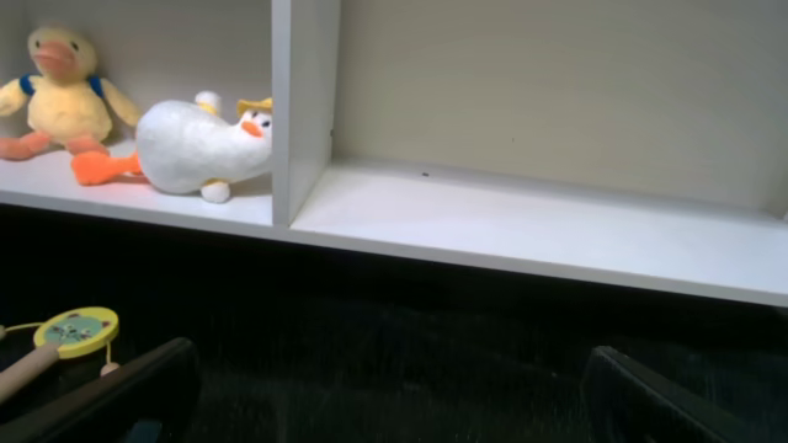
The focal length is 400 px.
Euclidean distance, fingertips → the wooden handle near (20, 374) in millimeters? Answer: 284 millimeters
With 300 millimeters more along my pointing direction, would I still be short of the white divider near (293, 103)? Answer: no
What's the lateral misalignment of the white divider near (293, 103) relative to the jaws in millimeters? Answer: left: 86 millimeters
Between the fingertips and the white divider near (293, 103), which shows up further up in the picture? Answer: the white divider near (293, 103)
